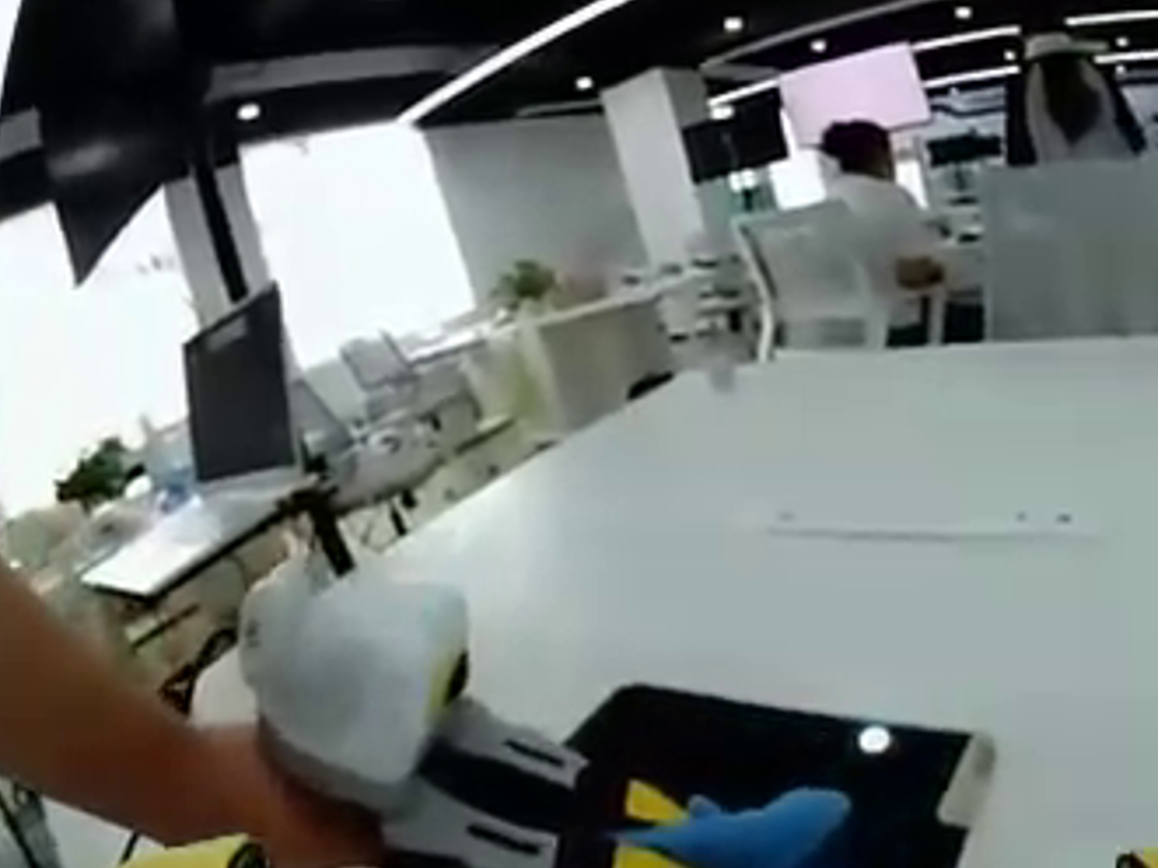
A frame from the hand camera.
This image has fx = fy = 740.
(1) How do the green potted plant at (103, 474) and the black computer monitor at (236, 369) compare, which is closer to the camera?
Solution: The black computer monitor
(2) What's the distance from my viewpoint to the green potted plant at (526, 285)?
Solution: 427.5 centimetres
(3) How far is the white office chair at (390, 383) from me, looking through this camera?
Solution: 395.0 centimetres
